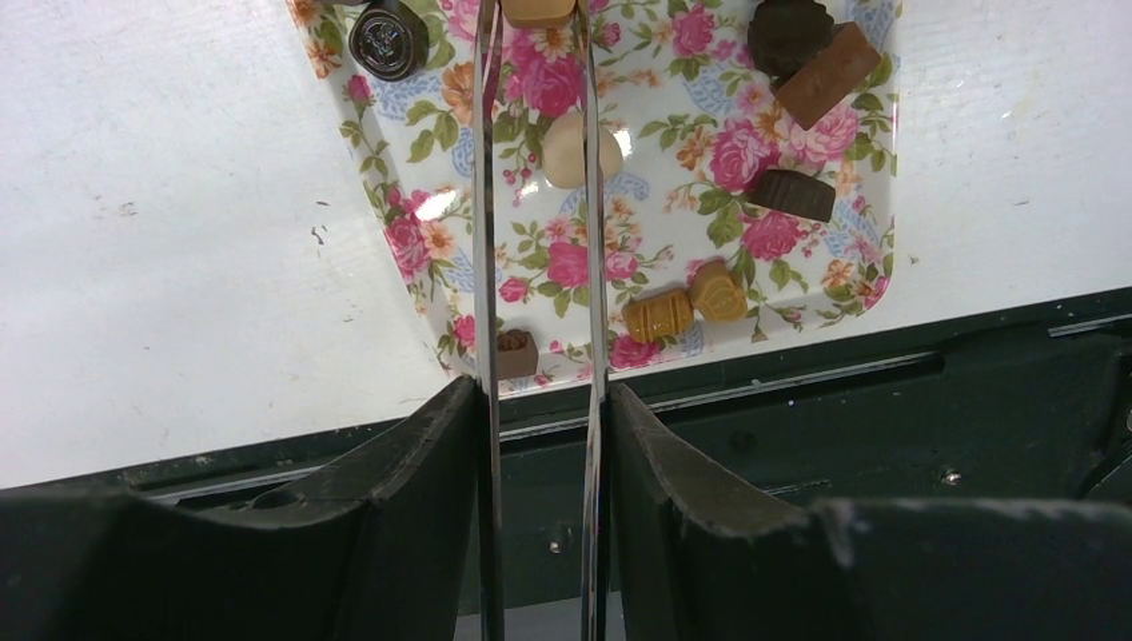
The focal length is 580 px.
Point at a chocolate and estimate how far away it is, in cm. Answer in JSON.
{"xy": [792, 192], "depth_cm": 23.3}
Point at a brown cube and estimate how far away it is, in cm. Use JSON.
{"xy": [846, 60], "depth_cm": 21.3}
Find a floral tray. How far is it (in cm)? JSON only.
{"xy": [705, 132], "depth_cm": 24.1}
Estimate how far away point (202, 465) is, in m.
0.338
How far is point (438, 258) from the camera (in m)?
0.268
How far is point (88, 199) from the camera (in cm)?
25.4
